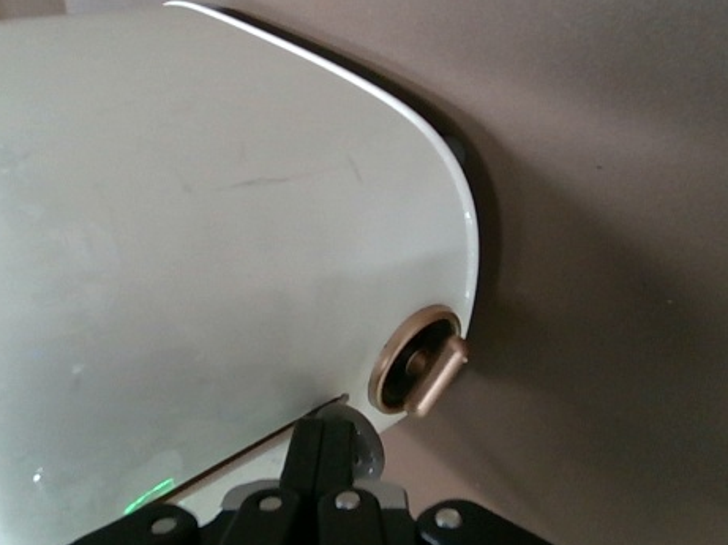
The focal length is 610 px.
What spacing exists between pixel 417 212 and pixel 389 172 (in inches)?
0.56

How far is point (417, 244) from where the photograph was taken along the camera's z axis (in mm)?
179

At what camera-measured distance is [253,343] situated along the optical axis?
0.148 metres

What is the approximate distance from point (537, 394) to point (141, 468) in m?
0.139

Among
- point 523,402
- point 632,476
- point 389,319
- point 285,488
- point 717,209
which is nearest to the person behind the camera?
point 285,488

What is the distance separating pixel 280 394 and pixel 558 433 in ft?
0.372

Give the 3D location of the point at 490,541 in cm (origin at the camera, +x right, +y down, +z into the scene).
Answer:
(2.0, 4.3, 10.0)

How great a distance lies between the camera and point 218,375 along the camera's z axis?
0.144 m

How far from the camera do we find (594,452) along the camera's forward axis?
21.1 cm

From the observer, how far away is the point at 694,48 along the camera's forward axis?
0.476 feet

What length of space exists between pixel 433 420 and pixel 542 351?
0.253ft

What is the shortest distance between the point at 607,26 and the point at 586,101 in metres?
0.021

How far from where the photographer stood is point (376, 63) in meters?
0.225

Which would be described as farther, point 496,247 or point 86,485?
point 496,247

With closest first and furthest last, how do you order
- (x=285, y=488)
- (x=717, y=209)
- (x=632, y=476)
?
(x=285, y=488) < (x=717, y=209) < (x=632, y=476)

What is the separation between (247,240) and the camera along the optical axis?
0.148m

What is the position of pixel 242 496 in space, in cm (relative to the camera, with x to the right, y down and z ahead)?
(-2.4, 4.4, 12.3)

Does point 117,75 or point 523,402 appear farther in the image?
point 523,402

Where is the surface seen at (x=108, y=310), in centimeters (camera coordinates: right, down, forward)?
(-5.4, 0.8, 12.9)

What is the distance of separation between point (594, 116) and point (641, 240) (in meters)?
0.038

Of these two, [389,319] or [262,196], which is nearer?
[262,196]

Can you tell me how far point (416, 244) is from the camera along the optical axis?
17.9cm

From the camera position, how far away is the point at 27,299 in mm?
124
